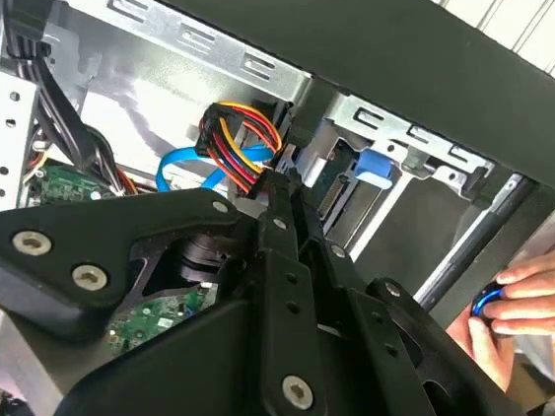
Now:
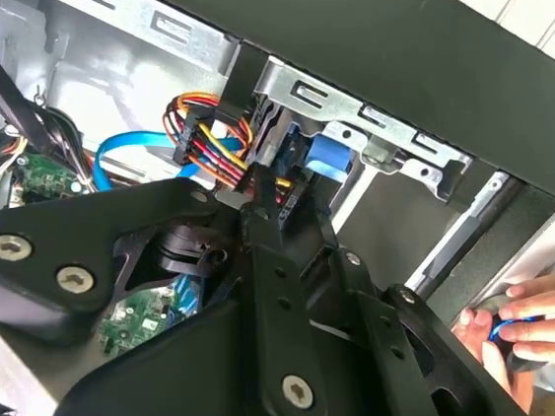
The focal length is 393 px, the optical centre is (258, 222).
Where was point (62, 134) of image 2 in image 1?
[99, 151]
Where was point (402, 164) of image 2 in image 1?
[433, 170]
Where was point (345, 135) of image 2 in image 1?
[389, 149]
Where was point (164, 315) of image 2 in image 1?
[180, 313]
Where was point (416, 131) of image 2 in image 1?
[452, 144]
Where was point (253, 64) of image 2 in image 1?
[323, 94]
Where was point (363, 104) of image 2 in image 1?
[411, 124]
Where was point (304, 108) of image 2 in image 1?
[361, 130]
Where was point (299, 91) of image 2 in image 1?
[360, 116]
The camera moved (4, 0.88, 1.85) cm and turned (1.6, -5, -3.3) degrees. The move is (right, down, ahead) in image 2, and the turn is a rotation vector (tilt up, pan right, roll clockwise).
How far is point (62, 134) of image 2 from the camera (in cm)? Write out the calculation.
In image 1: (99, 151)
Lens distortion: small
Corrected for the turn = (99, 151) rotated by (-1.6, 5, 3.3) degrees = (142, 156)
Disparity in x = 142 - 62 = 80 px
Pixels from centre = 142 - 258 = -116 px
Depth = (focal length * move right - pixels from centre * move ahead) / disparity = (393 * 4 - (-116) * 1.85) / 80 = (1572 - (-214.6)) / 80 = 1786.6 / 80 = 22.3 cm
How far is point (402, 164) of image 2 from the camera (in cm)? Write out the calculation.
In image 1: (433, 170)
Lens distortion: small
Corrected for the turn = (433, 170) rotated by (-1.6, 5, 3.3) degrees = (478, 191)
Disparity in x = 478 - 402 = 76 px
Pixels from centre = 478 - 258 = 220 px
Depth = (focal length * move right - pixels from centre * move ahead) / disparity = (393 * 4 - 220 * 1.85) / 76 = (1572 - 407) / 76 = 1165 / 76 = 15.3 cm
